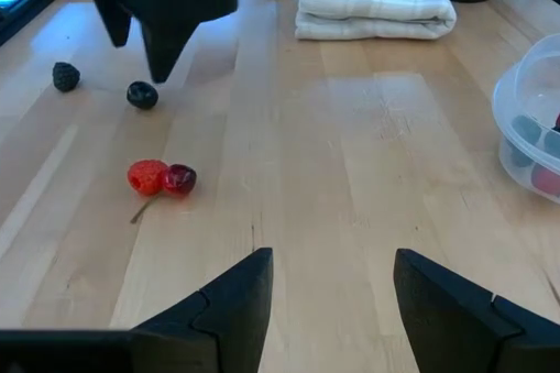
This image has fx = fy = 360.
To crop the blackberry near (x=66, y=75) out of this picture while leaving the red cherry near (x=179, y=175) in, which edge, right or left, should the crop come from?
Left.
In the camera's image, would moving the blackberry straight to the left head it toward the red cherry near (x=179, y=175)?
No.
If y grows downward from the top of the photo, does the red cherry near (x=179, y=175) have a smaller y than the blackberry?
No.
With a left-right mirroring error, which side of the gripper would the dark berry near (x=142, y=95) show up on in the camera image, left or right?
Right.
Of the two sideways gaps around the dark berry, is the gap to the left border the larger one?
No.
